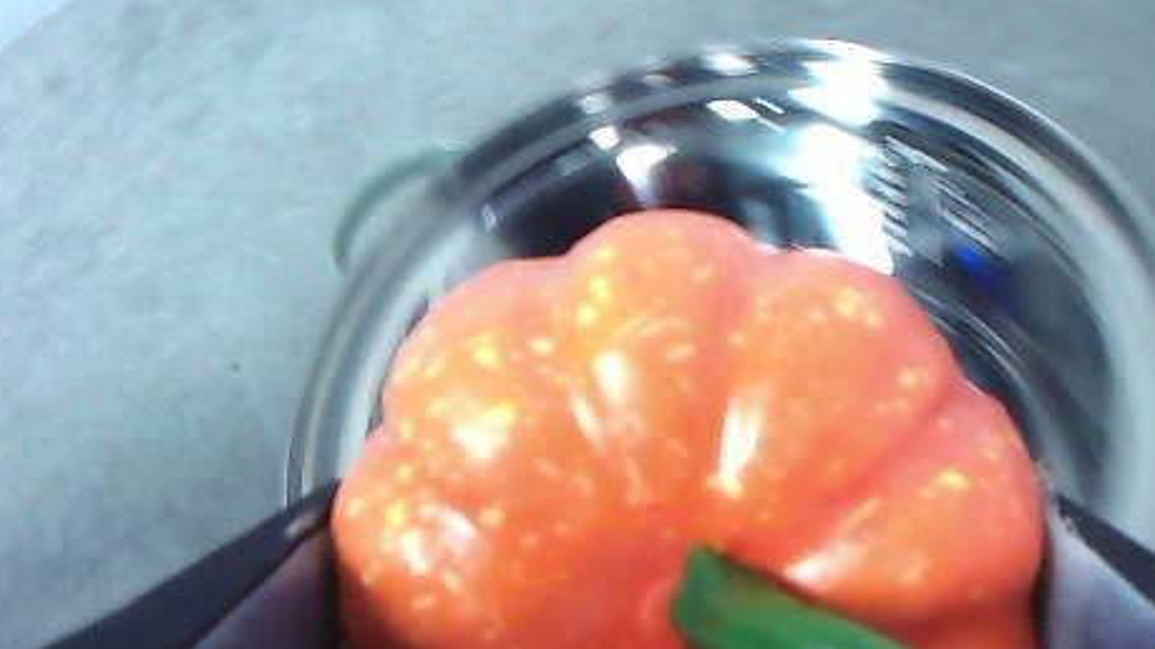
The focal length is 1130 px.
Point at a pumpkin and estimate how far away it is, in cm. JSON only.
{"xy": [693, 552], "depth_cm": 9.6}
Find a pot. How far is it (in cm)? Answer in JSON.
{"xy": [869, 222], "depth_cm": 36.3}
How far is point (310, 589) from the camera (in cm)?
9.9
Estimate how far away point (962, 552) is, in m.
0.099
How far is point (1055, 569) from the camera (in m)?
0.105
